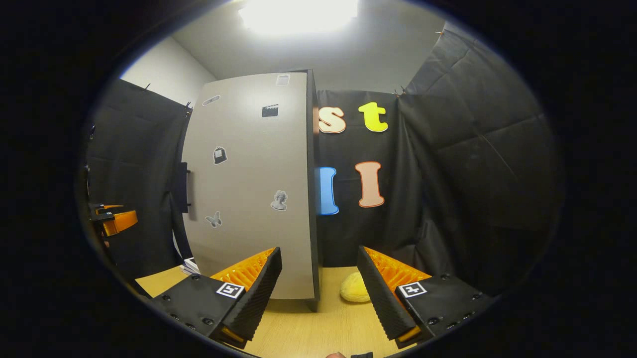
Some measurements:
Estimate the depth separation of pixel column 431, row 89 relative to pixel column 284, row 223.
A: 45 centimeters
B: 23 centimeters
-> B
How far away from the viewer does pixel column 376, row 142 sit?
A: 95 centimeters
B: 439 centimeters
C: 44 centimeters
D: 205 centimeters
-> A
Pixel column 300, row 229 is how far from the camera?
A: 47 centimeters
B: 23 centimeters
C: 33 centimeters
-> C
